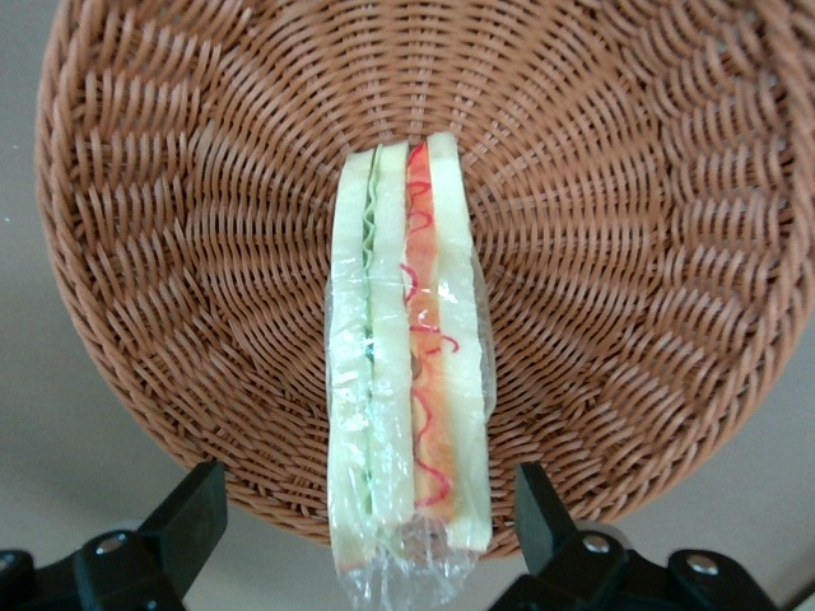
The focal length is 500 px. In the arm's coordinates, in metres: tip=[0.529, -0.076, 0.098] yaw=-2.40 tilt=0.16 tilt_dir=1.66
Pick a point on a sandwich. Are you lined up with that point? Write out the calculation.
Sandwich: pixel (406, 357)
Going straight down, the gripper lands at: (374, 470)
Gap right in the picture ≈ 0.012 m
Gap up in the picture ≈ 0.039 m
Picture right, in the arm's axes = (cos(yaw), sin(yaw)) = (cos(-2.40), sin(-2.40)) = (-0.737, -0.675)
Picture up, in the arm's axes = (-sin(yaw), cos(yaw)) = (0.675, -0.737)
Move = gap right * picture right + gap up * picture up = 0.012 * (-0.737, -0.675) + 0.039 * (0.675, -0.737) = (0.017, -0.037) m
New position = tip + move = (0.529, -0.076) + (0.017, -0.037) = (0.546, -0.113) m
Length of the move = sqrt(0.017^2 + (-0.037)^2) = 0.041 m
Lined up (within 0.02 m)? 0.041 >= 0.02, so no
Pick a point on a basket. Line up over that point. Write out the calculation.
Basket: pixel (611, 255)
Going straight down, the gripper lands at: (374, 470)
Gap right in the picture ≈ 0.094 m
Gap up in the picture ≈ 0.058 m
Picture right, in the arm's axes = (cos(yaw), sin(yaw)) = (cos(-2.40), sin(-2.40)) = (-0.737, -0.675)
Picture up, in the arm's axes = (-sin(yaw), cos(yaw)) = (0.675, -0.737)
Move = gap right * picture right + gap up * picture up = 0.094 * (-0.737, -0.675) + 0.058 * (0.675, -0.737) = (-0.030, -0.106) m
New position = tip + move = (0.529, -0.076) + (-0.030, -0.106) = (0.499, -0.182) m
Length of the move = sqrt((-0.030)^2 + (-0.106)^2) = 0.110 m
Lined up before moving (within 0.02 m)? 0.110 >= 0.02, so no
